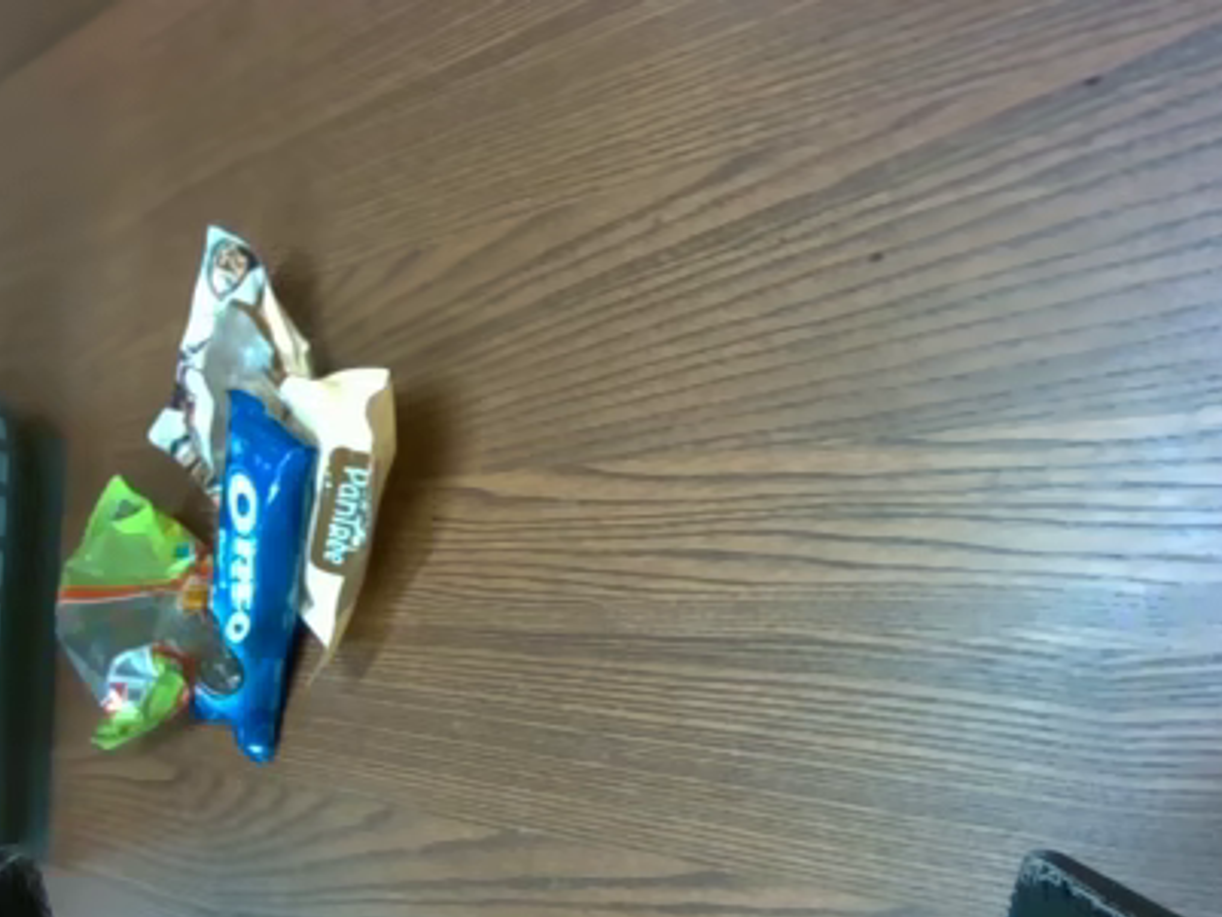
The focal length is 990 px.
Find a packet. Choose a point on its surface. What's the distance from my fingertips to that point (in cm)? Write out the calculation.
Where the fingertips would meet: pixel (518, 905), depth: about 9.5 cm
Packet: pixel (269, 458), depth: about 46.6 cm
Ahead = object depth - fingertip depth = 46.6 - 9.5 = 37.1 cm
Right of the fingertips: about -11.8 cm
Down from the fingertips: about -7.5 cm
Distance = sqrt(ahead^2 + right^2 + down^2) = sqrt(37.1^2 + (-11.8)^2 + (-7.5)^2) = 39.6 cm
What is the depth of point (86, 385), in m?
0.70
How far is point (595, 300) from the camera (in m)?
0.43
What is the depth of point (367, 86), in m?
0.54
